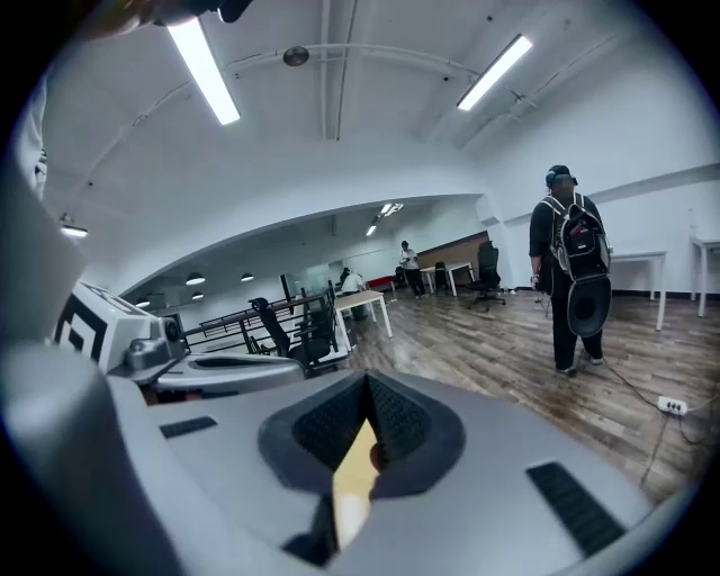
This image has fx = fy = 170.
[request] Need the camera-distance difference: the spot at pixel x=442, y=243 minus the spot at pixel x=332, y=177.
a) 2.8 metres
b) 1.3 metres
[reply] a) 2.8 metres
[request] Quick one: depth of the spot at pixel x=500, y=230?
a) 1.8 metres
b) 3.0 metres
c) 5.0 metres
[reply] b) 3.0 metres
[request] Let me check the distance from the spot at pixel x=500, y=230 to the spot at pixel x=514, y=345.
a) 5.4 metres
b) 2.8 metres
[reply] b) 2.8 metres
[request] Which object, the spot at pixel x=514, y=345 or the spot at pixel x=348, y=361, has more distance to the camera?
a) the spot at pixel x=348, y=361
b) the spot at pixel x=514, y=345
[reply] a) the spot at pixel x=348, y=361
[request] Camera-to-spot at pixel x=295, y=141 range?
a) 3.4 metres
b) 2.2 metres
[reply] b) 2.2 metres
